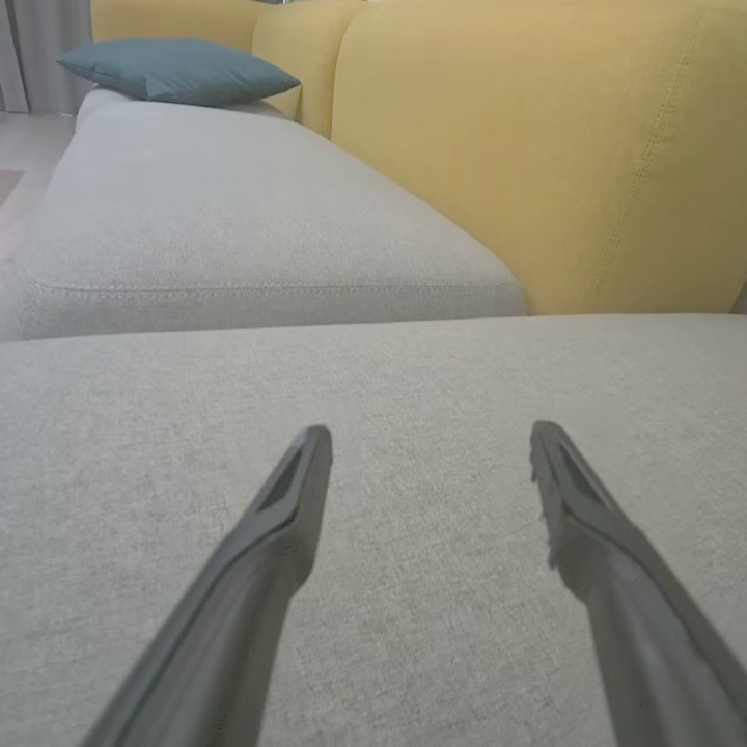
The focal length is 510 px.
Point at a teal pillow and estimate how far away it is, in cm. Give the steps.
Pixel: (181, 71)
Edges: (59, 59), (299, 81)
Apparent size = √((299 - 59)² + (81 - 59)²) = 241 px
True size ≈ 65.2 cm
Distance from the camera = focal length × true size / apparent size = 510 × 65.2 / 241 = 138.0 cm
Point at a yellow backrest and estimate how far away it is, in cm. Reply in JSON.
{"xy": [596, 126], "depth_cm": 57.3}
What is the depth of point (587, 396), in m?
0.304
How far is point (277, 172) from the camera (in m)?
0.722
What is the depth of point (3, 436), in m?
0.206
